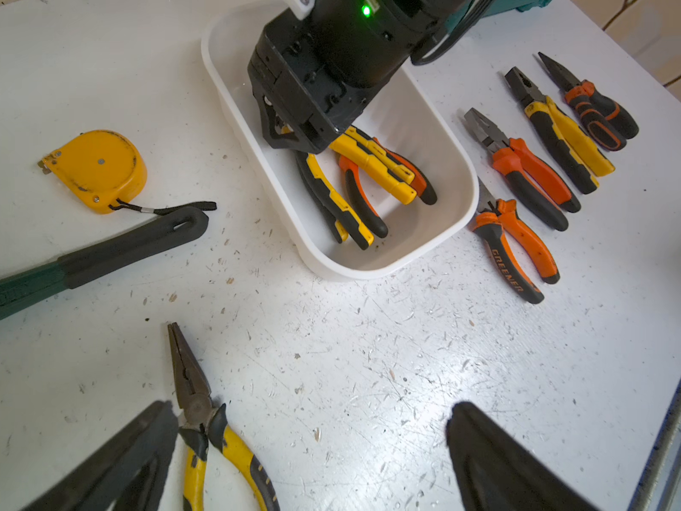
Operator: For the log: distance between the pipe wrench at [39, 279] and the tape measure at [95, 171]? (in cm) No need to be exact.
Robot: Approximately 8 centimetres.
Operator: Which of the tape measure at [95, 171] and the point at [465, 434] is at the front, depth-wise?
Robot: The point at [465, 434].
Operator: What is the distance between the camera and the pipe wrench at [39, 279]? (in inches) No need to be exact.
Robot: Approximately 7 inches.
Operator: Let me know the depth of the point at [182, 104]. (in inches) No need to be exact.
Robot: Approximately 10 inches.
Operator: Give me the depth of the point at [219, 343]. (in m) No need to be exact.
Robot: Approximately 0.22 metres.
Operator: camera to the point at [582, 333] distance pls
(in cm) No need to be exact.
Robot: Approximately 31 centimetres.
